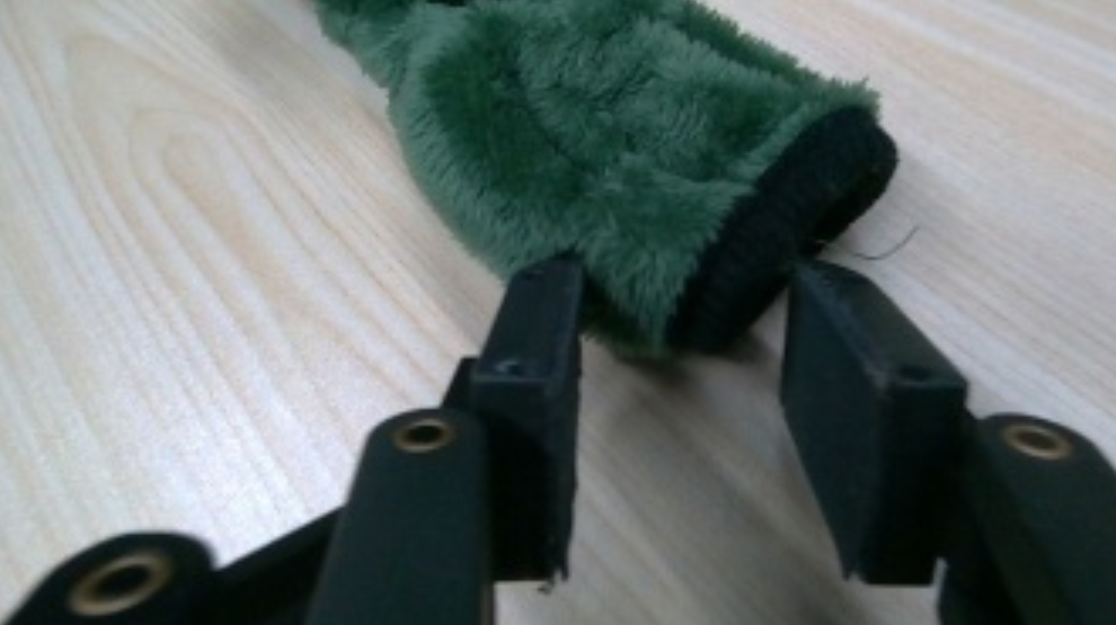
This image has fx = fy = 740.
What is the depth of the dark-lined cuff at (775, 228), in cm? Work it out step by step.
Physical size ≈ 4.1 cm
Opposite edges: (667, 337), (878, 127)
Apparent size = √((878 - 667)² + (337 - 127)²) = 298 px
Depth = focal length × physical size / apparent size = 740 × 4.1 / 298 = 10.2 cm
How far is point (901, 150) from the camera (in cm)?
13.2
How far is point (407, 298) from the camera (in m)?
0.133
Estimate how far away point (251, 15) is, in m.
0.175
